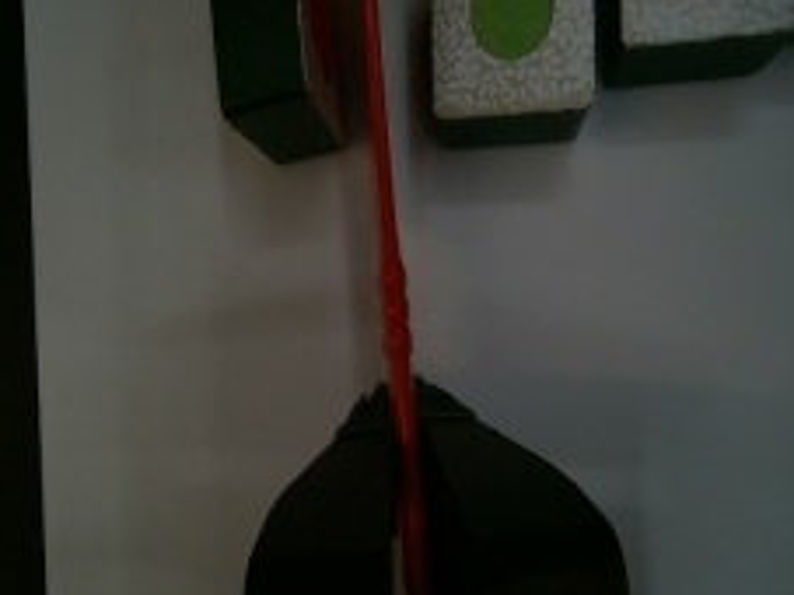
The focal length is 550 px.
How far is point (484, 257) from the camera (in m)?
0.144
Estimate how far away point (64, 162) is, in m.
0.168
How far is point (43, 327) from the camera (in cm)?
16.9
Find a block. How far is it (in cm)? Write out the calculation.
Position in the image: (512, 57)
Opposite edges: (431, 24), (592, 24)
Apparent span = 592 - 431 = 161 px
Physical span ≈ 3.4 cm
Distance from the camera = focal length × physical span / apparent span = 550 × 3.4 / 161 = 11.6 cm
